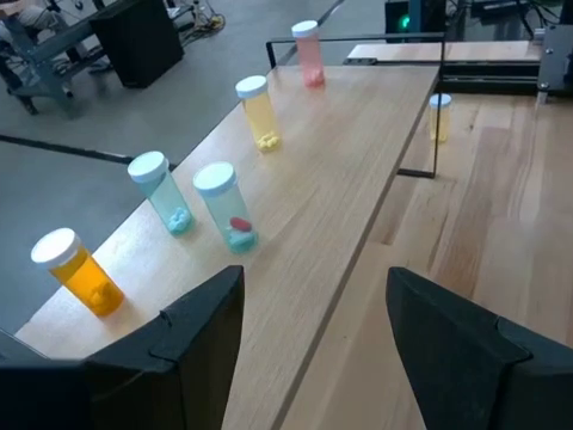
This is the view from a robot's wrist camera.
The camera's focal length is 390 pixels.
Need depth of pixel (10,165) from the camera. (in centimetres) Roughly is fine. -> 265 centimetres
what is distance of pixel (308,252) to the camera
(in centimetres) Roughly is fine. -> 26 centimetres
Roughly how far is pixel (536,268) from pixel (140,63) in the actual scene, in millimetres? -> 3192 millimetres
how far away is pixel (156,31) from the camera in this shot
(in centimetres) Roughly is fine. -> 307 centimetres
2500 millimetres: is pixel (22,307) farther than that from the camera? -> No
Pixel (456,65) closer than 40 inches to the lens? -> Yes
